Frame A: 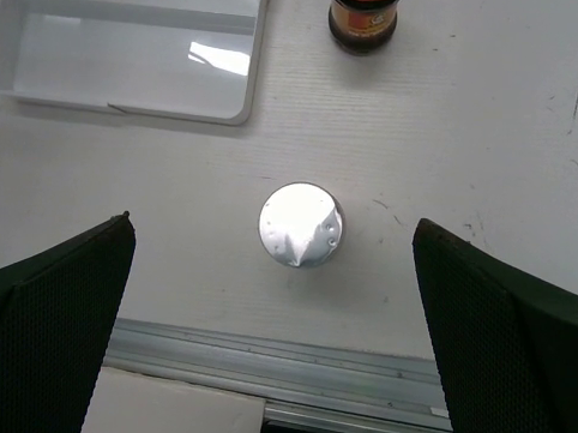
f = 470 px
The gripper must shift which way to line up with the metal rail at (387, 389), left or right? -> Right.
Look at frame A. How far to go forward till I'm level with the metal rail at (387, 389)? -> 4.3 cm.
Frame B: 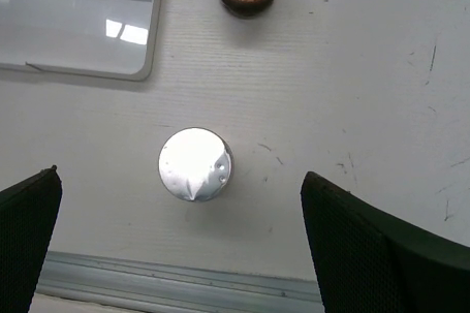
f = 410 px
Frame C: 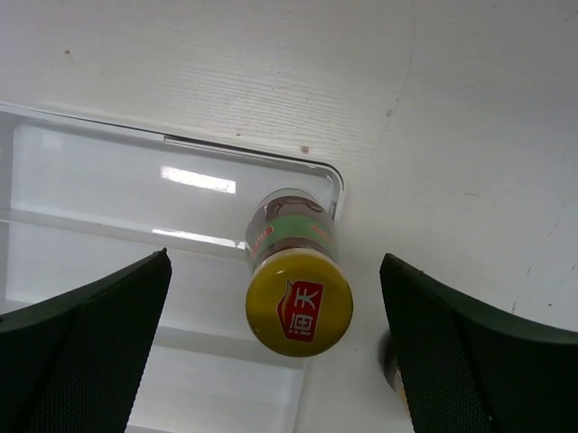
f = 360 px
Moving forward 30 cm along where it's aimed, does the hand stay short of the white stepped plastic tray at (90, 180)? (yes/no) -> no
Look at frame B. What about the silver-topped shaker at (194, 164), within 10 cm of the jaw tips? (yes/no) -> no
